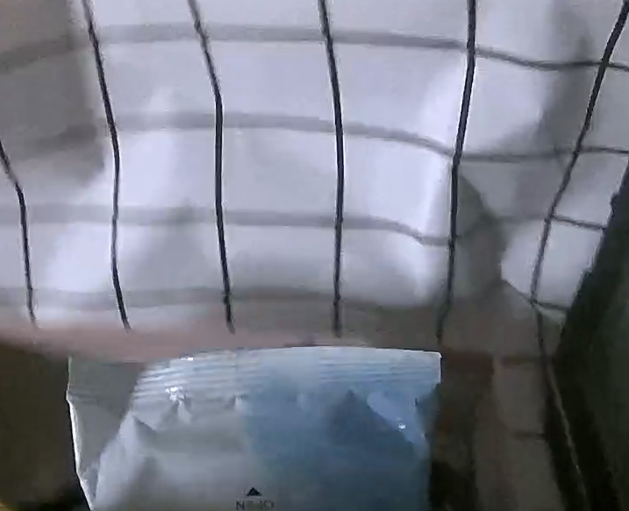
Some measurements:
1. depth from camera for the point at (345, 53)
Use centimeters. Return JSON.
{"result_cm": 21.4}
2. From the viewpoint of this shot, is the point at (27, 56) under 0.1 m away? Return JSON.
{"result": false}
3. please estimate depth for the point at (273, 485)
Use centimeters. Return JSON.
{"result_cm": 11.8}
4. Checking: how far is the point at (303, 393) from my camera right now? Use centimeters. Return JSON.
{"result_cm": 13.1}
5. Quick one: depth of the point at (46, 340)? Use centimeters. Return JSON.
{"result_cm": 21.2}
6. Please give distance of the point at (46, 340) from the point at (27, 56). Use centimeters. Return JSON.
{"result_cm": 11.1}
